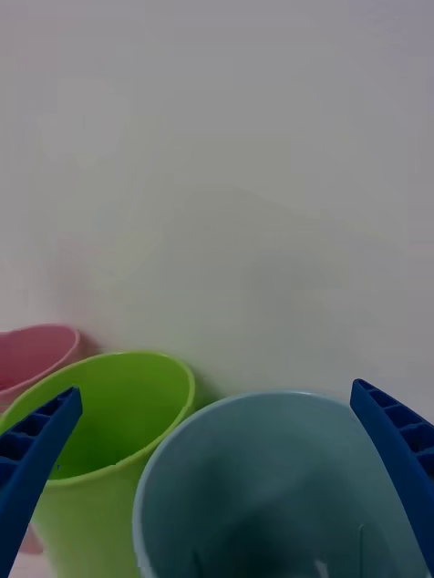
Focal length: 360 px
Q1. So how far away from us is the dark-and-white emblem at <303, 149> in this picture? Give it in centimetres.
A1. I can't answer that: there isn't a dark-and-white emblem in the photo.

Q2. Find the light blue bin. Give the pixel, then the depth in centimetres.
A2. <263, 480>, 28.9 cm

